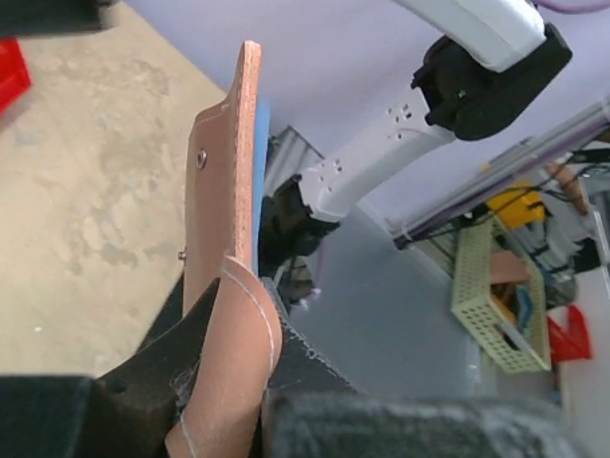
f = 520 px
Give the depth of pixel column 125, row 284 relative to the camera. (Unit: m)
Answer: 0.592m
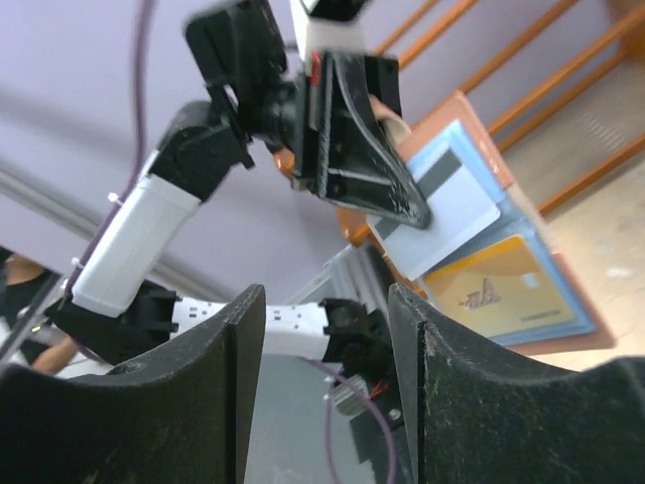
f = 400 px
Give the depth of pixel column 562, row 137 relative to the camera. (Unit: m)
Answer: 0.616m
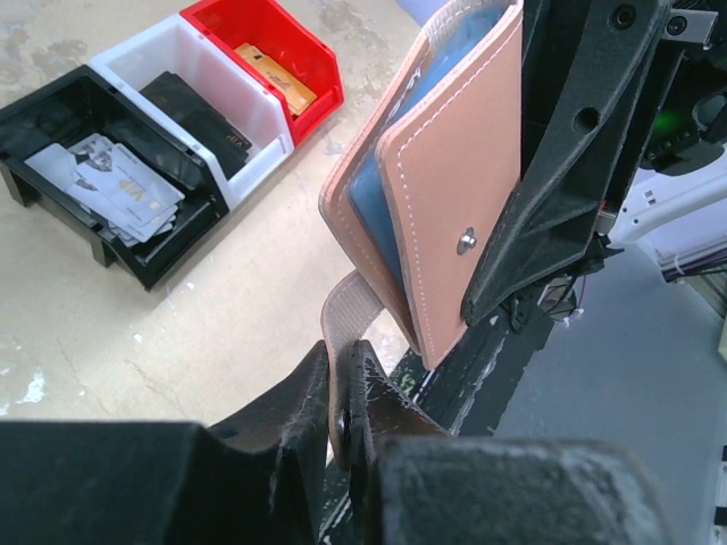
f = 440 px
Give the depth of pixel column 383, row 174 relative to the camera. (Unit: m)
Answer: 0.089m
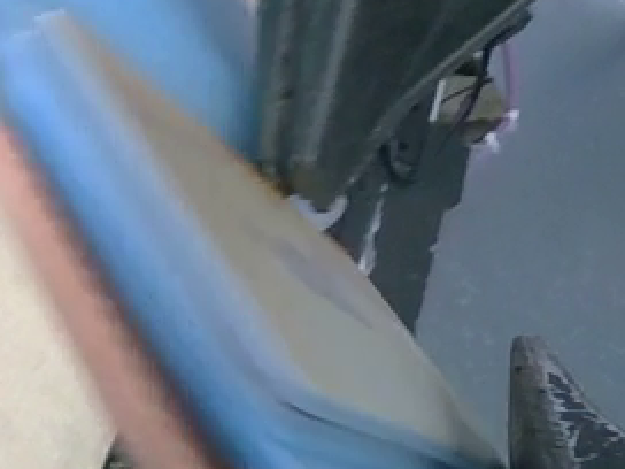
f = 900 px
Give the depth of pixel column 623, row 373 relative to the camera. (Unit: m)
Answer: 0.666m
